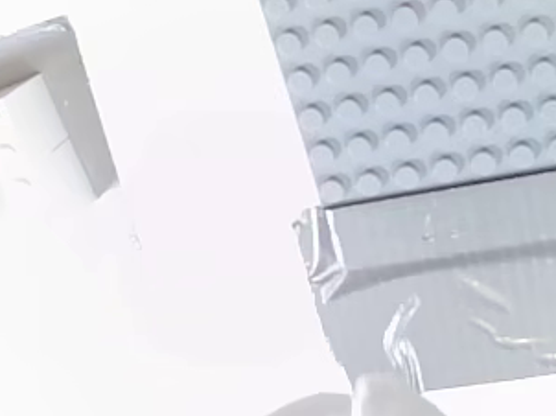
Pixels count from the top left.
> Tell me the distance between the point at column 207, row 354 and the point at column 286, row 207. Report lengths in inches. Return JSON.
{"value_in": 2}
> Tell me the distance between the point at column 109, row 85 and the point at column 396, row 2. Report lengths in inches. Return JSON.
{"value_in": 3}
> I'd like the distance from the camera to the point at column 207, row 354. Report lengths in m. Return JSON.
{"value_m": 0.24}
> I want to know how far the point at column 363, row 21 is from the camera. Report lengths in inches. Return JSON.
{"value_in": 8}
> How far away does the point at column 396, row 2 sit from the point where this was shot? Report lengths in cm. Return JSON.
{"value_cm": 20}
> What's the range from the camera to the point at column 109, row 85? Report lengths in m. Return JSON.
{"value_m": 0.22}
